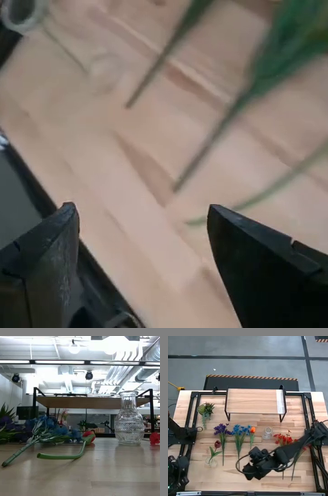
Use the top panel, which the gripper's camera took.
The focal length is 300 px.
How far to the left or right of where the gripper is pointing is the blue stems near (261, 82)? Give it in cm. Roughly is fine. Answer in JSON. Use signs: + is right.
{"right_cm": 12}
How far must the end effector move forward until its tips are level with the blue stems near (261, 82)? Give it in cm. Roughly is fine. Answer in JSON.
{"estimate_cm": 19}
